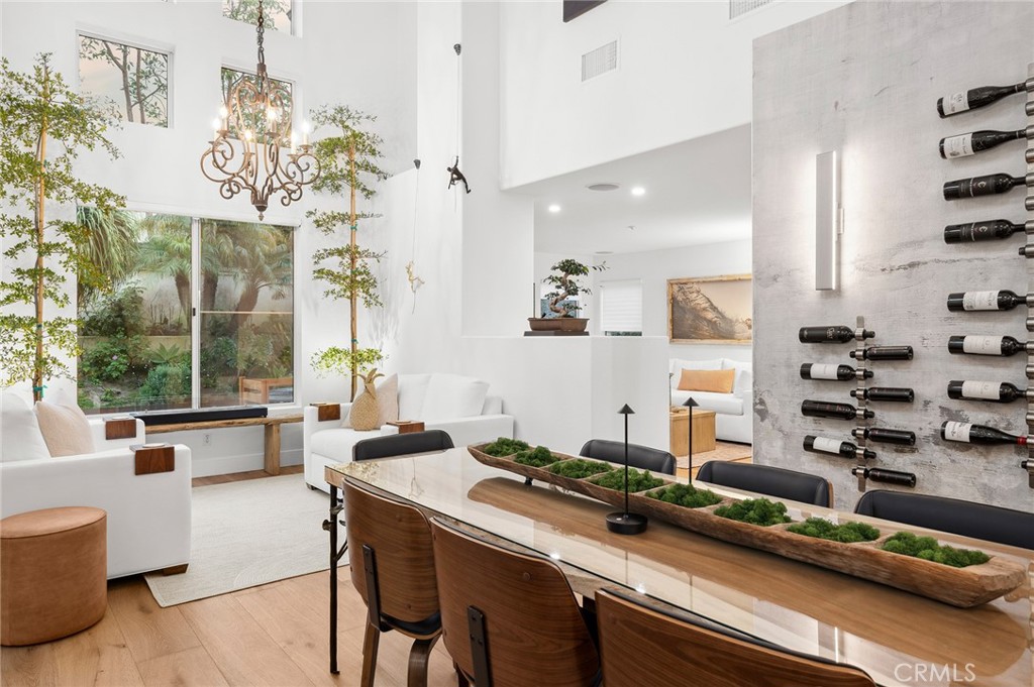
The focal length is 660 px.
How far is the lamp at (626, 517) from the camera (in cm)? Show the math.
Endpoints: (627, 403), (626, 535)
Physical size: about 33.8 cm
Size in the image = sqrt((627 - 626)^2 + (535 - 403)^2) = 132 px
Depth = focal length * physical size / size in the image = 660 * 33.8 / 132 = 169.0 cm
